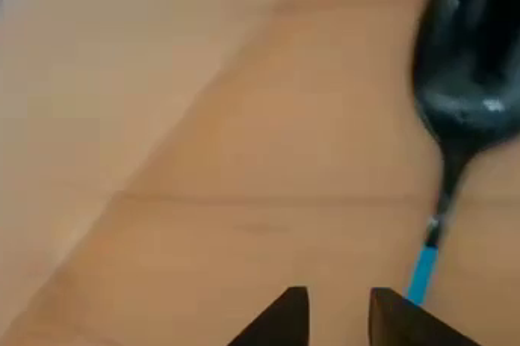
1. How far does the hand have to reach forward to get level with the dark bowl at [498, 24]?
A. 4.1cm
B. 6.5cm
A. 4.1cm
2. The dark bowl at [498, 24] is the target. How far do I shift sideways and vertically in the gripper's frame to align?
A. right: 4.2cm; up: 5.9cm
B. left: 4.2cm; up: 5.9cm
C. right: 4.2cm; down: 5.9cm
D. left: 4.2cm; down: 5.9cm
A. right: 4.2cm; up: 5.9cm
